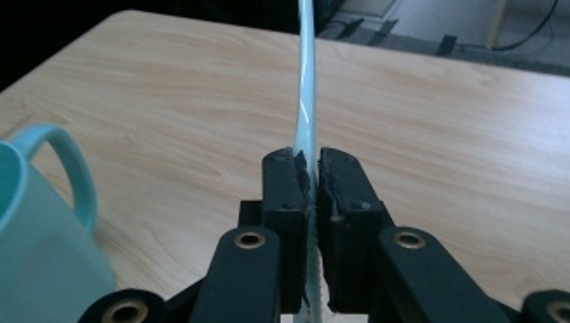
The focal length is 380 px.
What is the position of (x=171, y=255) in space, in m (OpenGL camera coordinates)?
(-0.072, -0.060, -0.239)

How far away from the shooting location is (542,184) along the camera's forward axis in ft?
0.77

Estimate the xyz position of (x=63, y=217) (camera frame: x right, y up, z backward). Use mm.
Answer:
(-109, -27, -183)

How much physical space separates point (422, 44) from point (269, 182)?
1479 mm

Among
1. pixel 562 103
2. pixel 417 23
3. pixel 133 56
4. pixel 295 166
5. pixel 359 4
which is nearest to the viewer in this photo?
pixel 295 166

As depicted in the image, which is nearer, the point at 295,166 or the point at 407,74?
the point at 295,166

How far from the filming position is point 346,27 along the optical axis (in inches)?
60.97

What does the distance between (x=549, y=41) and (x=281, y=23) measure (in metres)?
0.93

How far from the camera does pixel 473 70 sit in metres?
0.31

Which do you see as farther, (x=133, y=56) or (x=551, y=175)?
(x=133, y=56)

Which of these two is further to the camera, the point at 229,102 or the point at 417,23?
the point at 417,23

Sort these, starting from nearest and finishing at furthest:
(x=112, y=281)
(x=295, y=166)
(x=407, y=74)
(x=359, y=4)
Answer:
(x=295, y=166)
(x=112, y=281)
(x=407, y=74)
(x=359, y=4)

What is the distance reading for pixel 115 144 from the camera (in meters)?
0.32

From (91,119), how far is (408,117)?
0.917ft

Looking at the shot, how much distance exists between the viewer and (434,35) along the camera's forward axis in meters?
1.43

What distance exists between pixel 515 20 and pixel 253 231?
1.69 metres

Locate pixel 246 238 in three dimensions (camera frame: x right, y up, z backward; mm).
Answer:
(-8, -15, -74)

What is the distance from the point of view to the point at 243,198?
261 mm

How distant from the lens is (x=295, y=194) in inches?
3.34

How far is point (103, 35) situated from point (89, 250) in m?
0.34

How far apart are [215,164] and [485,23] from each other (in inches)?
59.16

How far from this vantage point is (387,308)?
7.3 centimetres

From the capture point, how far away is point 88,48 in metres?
0.44
